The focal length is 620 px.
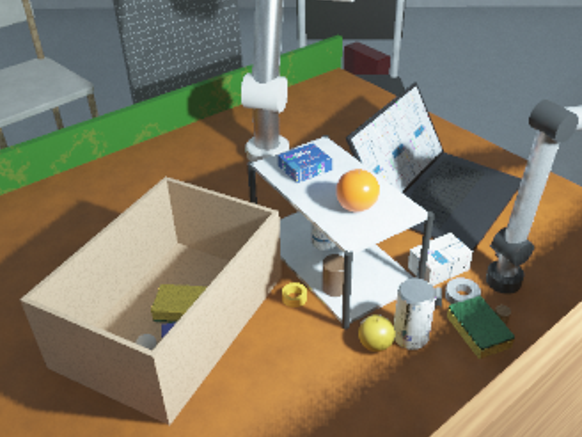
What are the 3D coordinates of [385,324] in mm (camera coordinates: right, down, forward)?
(169, 187, 1103)

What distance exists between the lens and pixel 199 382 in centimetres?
108.0

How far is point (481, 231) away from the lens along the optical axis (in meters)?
1.364

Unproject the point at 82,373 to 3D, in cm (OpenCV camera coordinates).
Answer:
(-34.6, 25.9, 106.7)

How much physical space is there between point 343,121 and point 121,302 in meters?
0.845

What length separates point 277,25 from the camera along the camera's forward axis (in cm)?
144.9

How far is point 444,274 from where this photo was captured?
1250 millimetres

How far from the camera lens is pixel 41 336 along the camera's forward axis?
3.469ft

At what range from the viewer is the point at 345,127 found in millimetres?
1752

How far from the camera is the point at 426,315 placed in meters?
1.073

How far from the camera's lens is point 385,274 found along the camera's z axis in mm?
1270

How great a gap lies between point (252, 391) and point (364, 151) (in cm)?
59.3

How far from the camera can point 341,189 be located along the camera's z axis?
3.654ft

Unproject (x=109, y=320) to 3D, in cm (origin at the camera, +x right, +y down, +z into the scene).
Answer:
(-34.1, 19.2, 120.1)

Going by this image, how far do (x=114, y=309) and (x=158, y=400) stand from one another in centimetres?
28.7
